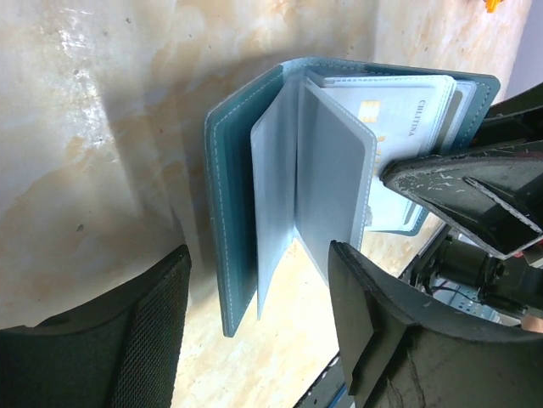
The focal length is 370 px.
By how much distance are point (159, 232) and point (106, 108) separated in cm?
5.1

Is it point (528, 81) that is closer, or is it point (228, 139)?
point (228, 139)

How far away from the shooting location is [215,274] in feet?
0.575

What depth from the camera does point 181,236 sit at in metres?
0.151

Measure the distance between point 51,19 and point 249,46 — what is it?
0.074m

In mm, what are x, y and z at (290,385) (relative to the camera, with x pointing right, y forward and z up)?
(15, 291, -144)

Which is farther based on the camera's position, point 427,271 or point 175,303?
point 427,271

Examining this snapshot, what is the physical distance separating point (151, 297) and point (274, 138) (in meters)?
0.073

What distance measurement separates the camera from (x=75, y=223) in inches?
4.47

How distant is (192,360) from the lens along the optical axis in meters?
0.182

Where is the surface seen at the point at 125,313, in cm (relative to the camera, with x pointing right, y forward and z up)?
(-3.1, 7.7, -2.3)

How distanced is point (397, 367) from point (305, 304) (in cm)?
19.4

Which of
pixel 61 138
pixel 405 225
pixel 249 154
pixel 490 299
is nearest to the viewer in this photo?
pixel 61 138

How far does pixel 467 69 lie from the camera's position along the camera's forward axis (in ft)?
1.317

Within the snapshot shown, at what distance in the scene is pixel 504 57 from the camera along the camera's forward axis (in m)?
0.532

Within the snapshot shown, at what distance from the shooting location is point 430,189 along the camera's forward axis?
0.181m

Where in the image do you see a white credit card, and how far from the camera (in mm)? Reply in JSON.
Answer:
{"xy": [401, 109], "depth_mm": 156}

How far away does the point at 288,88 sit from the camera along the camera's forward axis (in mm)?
143
